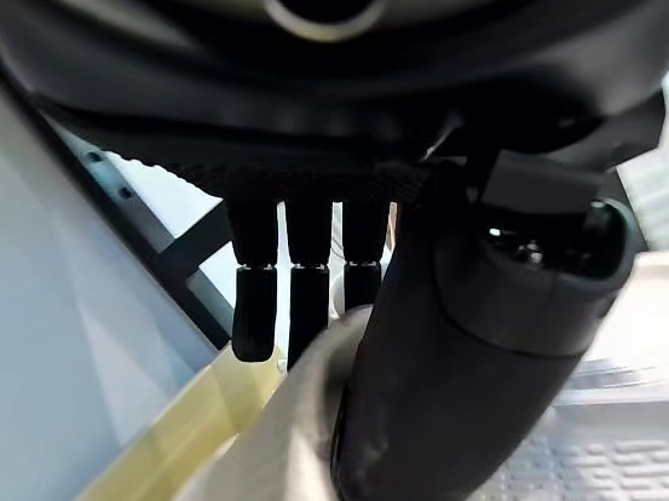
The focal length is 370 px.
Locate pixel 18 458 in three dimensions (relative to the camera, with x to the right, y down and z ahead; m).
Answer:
(-0.141, 0.093, 0.163)

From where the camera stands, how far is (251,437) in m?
0.10

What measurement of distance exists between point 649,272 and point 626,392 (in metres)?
0.05

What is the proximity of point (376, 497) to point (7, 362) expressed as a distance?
0.19 m

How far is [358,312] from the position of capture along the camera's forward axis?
10.8 cm

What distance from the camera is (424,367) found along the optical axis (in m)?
0.07

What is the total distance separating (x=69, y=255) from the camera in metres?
0.22

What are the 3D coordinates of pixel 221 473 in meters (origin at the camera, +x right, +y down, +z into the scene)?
(-0.030, 0.060, 0.097)

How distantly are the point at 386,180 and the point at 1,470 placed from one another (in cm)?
20.6

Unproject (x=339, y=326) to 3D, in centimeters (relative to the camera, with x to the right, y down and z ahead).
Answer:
(0.1, 2.2, 10.6)

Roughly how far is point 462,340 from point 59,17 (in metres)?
0.07

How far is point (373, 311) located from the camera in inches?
3.15

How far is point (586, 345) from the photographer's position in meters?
0.07

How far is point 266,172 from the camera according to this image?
0.254ft

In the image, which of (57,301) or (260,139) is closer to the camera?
(260,139)

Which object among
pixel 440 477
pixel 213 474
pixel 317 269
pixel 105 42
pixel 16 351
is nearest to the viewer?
pixel 105 42

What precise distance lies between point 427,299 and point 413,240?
0.036ft

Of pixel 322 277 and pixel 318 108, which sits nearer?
pixel 318 108

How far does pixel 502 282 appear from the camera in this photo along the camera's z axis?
56mm

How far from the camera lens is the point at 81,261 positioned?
0.745 feet

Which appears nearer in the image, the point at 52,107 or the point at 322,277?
the point at 52,107

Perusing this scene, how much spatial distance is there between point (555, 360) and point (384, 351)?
0.03 meters

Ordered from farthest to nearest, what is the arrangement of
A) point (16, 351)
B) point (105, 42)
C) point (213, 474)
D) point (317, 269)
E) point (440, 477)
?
point (16, 351) > point (317, 269) > point (213, 474) > point (440, 477) > point (105, 42)
